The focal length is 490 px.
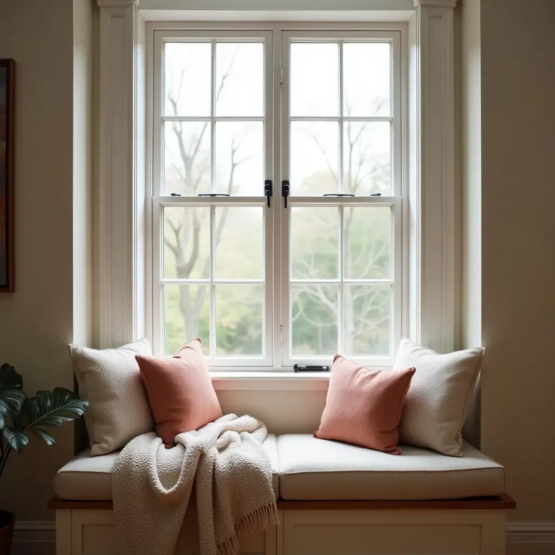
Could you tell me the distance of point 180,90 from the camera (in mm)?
2775

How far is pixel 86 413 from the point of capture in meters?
2.28

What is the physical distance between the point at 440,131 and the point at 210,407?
1.84m

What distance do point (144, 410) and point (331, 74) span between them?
204cm

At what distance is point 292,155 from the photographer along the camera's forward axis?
2.78 m

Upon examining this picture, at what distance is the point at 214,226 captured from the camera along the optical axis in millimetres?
2758

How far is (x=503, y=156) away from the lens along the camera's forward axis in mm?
2393

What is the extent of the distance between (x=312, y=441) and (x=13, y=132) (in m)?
2.07

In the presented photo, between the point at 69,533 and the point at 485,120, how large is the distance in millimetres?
2616

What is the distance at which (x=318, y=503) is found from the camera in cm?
203

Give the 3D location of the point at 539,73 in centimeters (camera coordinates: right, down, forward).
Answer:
(127, -99, 240)

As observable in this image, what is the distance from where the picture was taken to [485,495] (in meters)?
2.05

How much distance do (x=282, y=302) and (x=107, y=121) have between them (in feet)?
4.35

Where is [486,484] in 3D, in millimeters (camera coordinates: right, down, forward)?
(863, 854, 2037)

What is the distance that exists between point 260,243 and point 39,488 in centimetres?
165

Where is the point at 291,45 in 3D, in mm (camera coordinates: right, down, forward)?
(78, -1303, 2773)

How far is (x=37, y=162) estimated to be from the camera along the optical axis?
2375 mm

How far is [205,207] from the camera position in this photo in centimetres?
276
